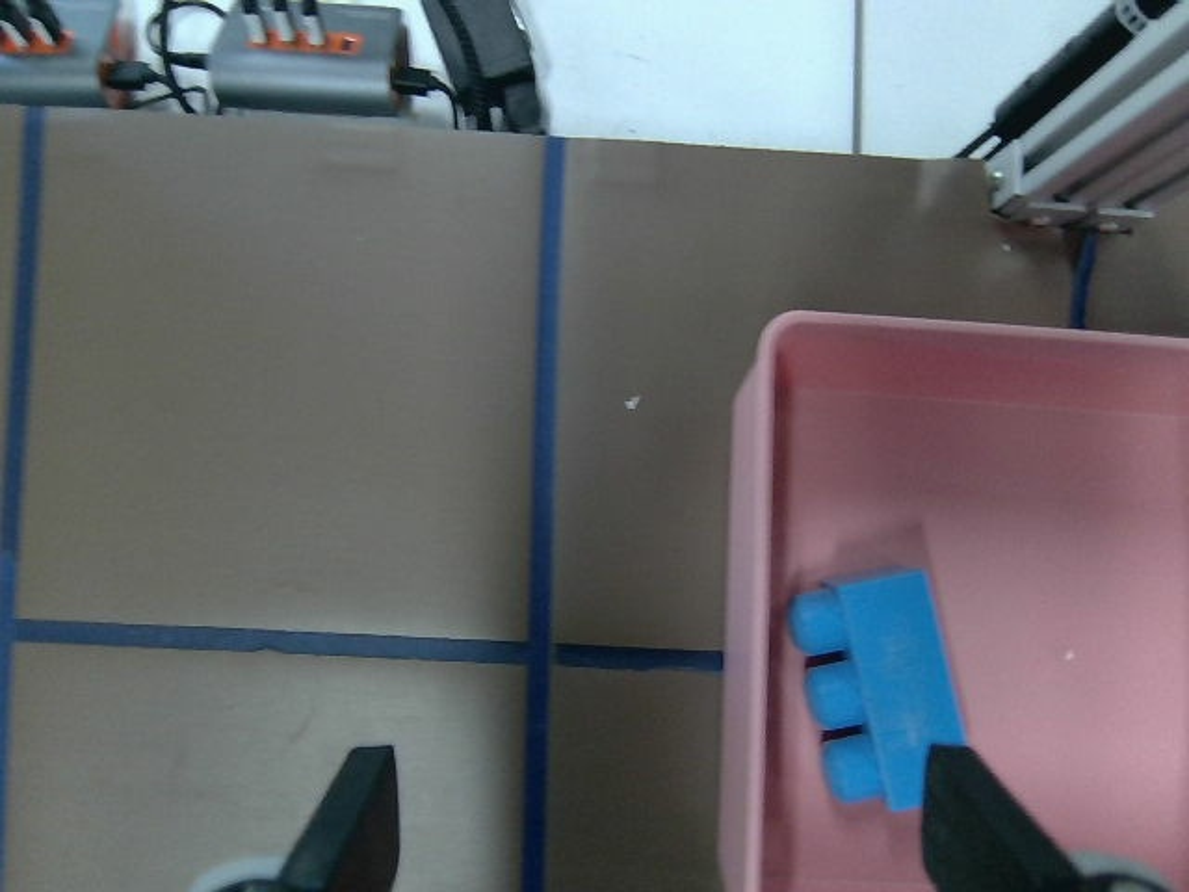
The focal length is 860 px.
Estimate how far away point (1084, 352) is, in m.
0.31
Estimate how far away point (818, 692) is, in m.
0.36
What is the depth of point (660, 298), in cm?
40.1
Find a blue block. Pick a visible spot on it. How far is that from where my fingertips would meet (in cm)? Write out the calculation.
Where the fingertips would meet: pixel (666, 758), depth ~ 16.0 cm
Blue block: pixel (888, 686), depth ~ 35.6 cm
Forward = object depth - fingertip depth = 35.6 - 16.0 = 19.6 cm
Right of the fingertips ~ 10.7 cm
Down from the fingertips ~ 4.1 cm
Distance = sqrt(forward**2 + right**2 + down**2) = sqrt(19.6**2 + 10.7**2 + 4.1**2) = 22.7 cm
